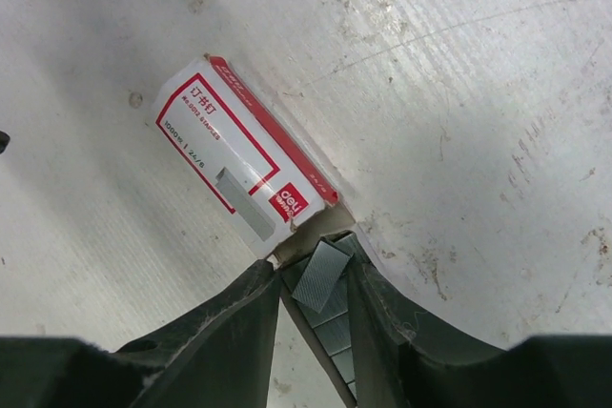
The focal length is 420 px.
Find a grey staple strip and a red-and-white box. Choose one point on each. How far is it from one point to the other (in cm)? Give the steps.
Grey staple strip: at (229, 186), depth ≈ 14.4 cm
Red-and-white box: at (234, 145), depth ≈ 13.8 cm
Offset in the image plane ≈ 1.4 cm
Depth offset = 14.4 - 13.8 = 0.6 cm
Total distance = sqrt(offset in the image plane^2 + depth offset^2) = sqrt(1.4^2 + 0.6^2) = 1.5 cm
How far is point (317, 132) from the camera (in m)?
0.15
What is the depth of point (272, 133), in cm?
14.0
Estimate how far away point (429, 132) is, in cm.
14.2
